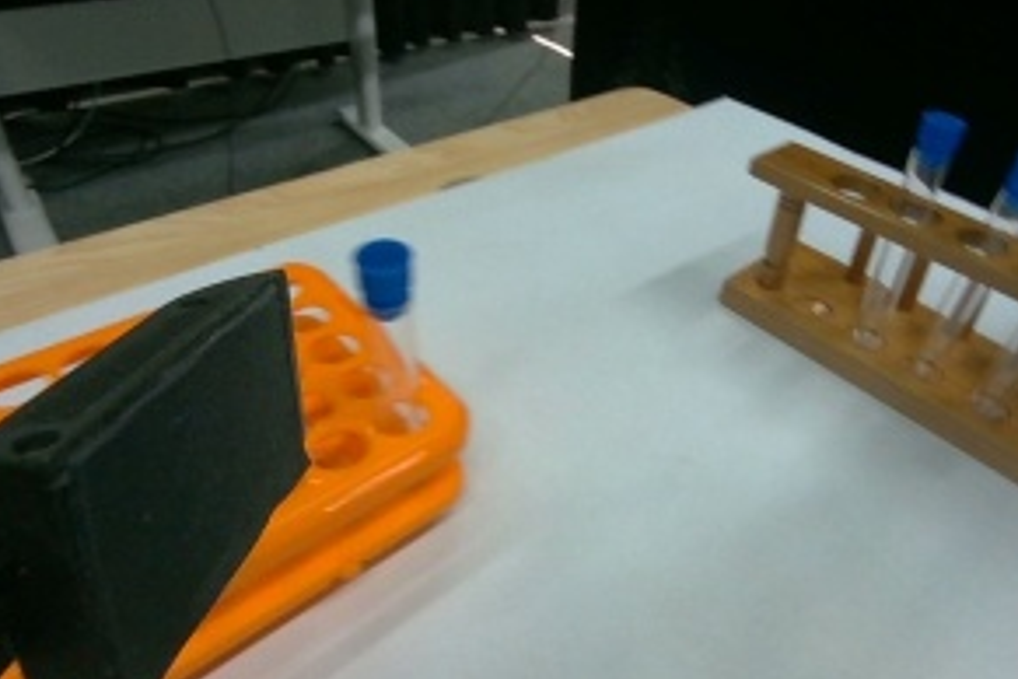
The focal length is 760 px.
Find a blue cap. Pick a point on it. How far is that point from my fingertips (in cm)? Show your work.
Where the fingertips would meet: at (659, 324), depth ≈ 11.4 cm
Blue cap: at (379, 253), depth ≈ 21.4 cm
Forward = object depth - fingertip depth = 21.4 - 11.4 = 10.0 cm
Right of the fingertips ≈ -7.0 cm
Down from the fingertips ≈ -1.3 cm
Total distance = √(forward² + right² + down²) = √(10.0² + (-7.0)² + (-1.3)²) = 12.3 cm
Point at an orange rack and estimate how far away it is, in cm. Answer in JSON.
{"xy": [376, 491], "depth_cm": 23.7}
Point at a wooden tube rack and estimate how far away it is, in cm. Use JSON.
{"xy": [799, 292], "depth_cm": 39.3}
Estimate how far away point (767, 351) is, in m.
0.374
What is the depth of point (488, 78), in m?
2.293
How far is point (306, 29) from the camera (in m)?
1.713
